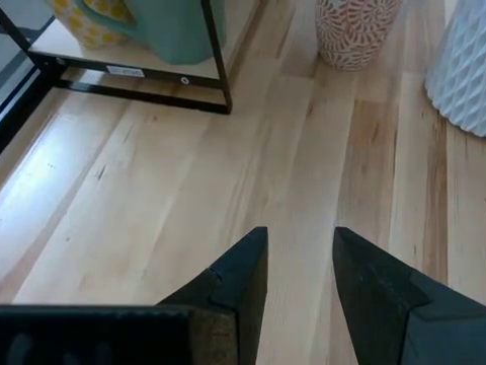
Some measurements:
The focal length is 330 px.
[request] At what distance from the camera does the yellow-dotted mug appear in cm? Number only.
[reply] 29.7
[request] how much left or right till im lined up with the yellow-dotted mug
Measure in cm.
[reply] left 17.8
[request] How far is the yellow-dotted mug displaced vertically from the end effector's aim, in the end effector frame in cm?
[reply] up 8.3
